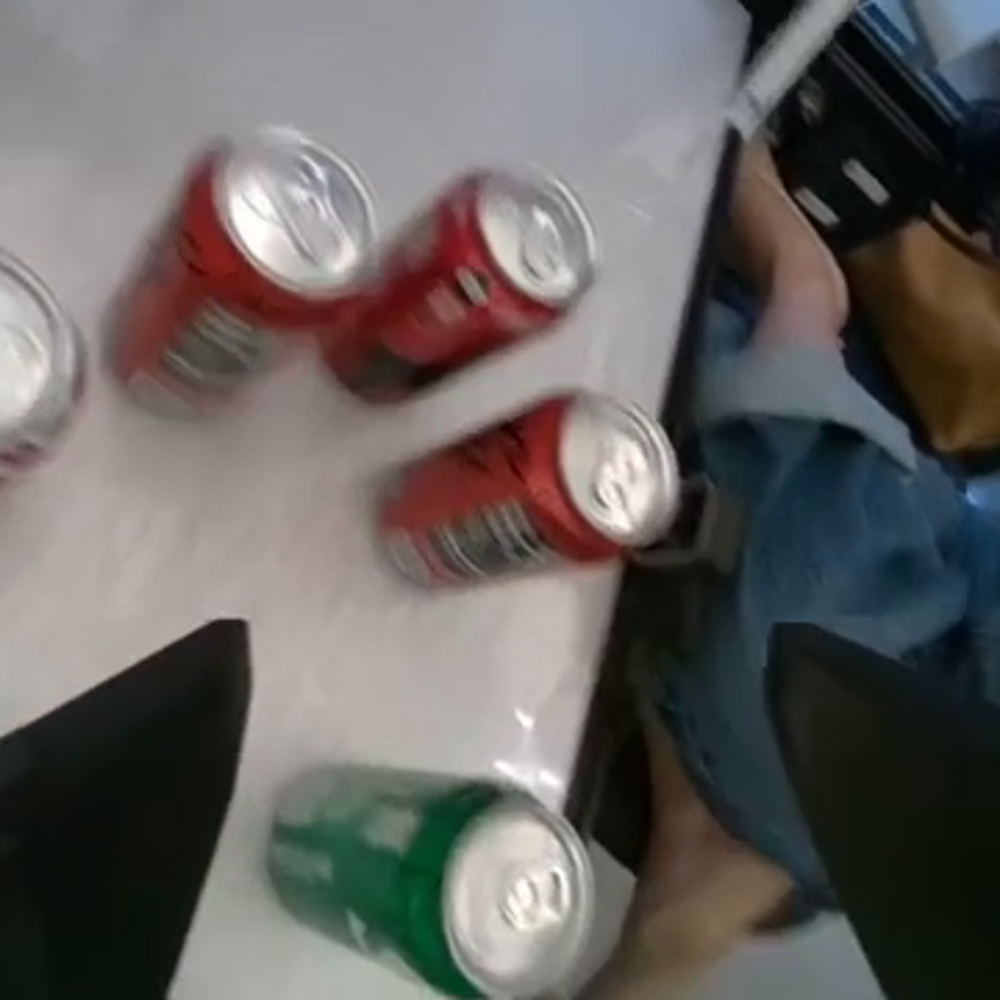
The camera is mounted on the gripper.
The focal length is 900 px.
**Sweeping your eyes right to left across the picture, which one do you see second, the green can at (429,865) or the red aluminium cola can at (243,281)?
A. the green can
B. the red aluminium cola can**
B.

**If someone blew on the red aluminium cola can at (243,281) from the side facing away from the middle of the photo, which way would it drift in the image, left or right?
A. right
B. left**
A.

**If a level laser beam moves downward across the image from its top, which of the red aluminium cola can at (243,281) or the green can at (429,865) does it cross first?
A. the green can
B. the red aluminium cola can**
B.

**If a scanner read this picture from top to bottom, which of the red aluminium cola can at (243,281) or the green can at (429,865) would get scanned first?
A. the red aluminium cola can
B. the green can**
A.

